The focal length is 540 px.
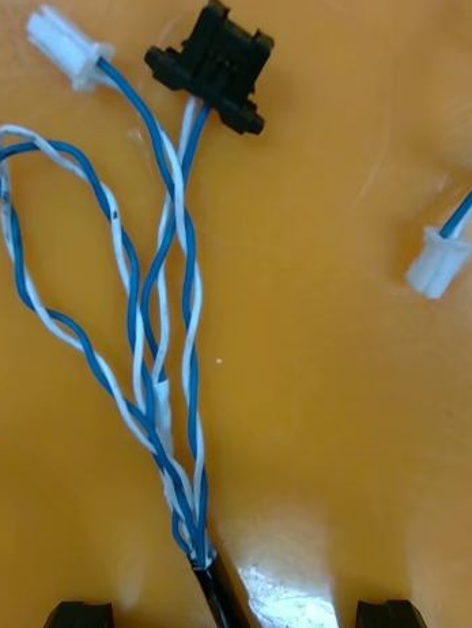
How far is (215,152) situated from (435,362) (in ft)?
0.146

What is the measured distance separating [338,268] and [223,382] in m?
0.024

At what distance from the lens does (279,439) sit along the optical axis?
8.5cm

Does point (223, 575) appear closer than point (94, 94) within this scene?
No

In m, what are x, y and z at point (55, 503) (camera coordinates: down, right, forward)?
(0.032, -0.030, 0.088)

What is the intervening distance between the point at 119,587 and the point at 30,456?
30mm

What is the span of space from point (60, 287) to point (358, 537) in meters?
0.065

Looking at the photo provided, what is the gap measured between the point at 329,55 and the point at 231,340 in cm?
4.0

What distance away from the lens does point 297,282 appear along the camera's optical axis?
0.254 feet

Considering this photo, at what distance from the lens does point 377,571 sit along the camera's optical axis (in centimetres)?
9.3

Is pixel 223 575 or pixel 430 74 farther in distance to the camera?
pixel 223 575

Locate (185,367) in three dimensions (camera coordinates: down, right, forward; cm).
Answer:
(0.8, -0.7, 7.9)

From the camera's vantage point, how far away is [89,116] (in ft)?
0.232

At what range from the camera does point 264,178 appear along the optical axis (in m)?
0.073

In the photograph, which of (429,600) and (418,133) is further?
(429,600)

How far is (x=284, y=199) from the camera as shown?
74 mm

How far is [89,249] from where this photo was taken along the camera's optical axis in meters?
0.076

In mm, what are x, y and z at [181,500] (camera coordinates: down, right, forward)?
(30, -9, 84)

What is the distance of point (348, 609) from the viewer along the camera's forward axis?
95 mm

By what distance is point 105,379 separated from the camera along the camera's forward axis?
0.254 ft
